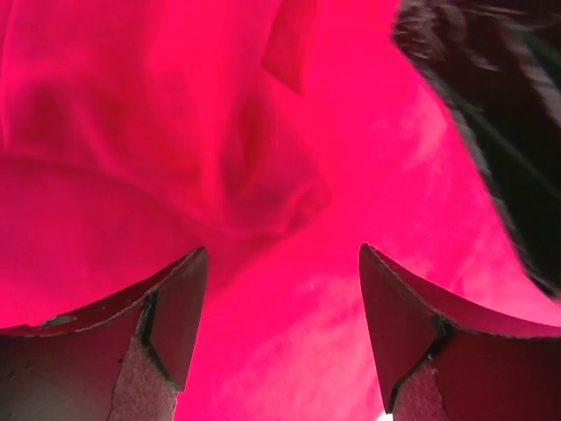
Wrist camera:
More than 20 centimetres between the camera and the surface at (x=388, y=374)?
no
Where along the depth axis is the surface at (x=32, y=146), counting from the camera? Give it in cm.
about 11.3 centimetres
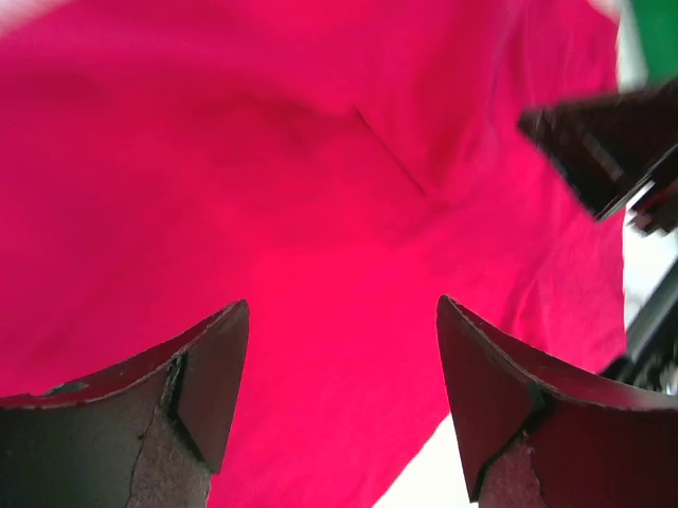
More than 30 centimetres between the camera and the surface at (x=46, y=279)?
no
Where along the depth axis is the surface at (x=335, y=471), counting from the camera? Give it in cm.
about 28.5 centimetres
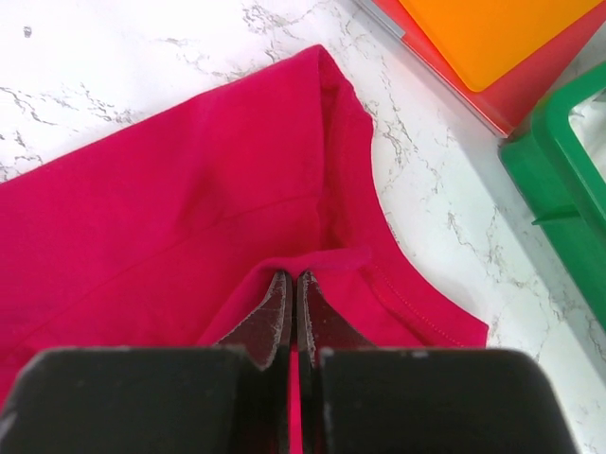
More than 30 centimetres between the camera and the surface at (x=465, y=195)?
no
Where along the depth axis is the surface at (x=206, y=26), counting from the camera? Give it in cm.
about 22.4 centimetres
